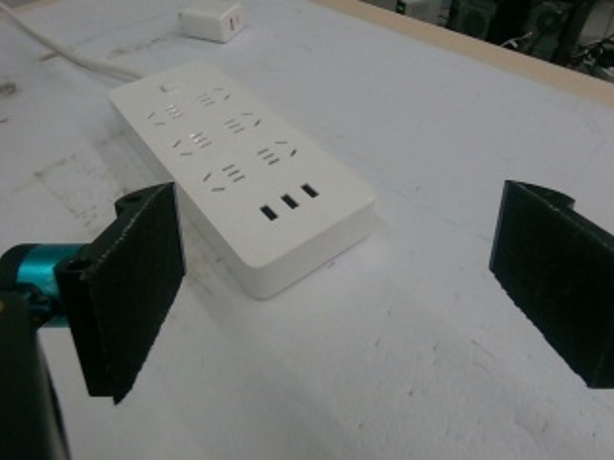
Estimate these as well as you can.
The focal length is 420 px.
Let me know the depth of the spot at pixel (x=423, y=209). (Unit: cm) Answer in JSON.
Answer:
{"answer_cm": 26.6}
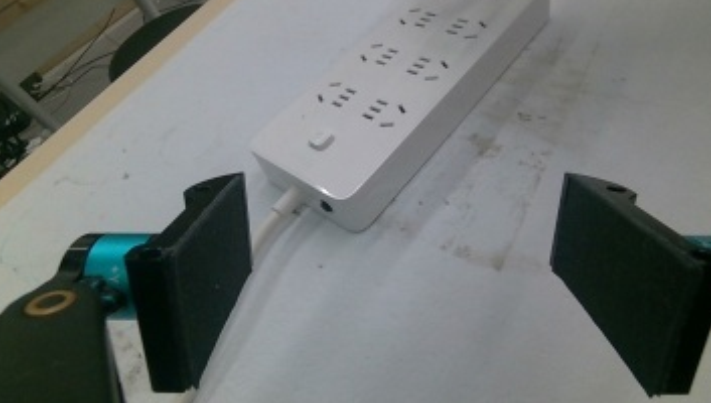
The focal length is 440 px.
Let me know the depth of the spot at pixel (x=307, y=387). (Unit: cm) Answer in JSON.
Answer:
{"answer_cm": 19.4}
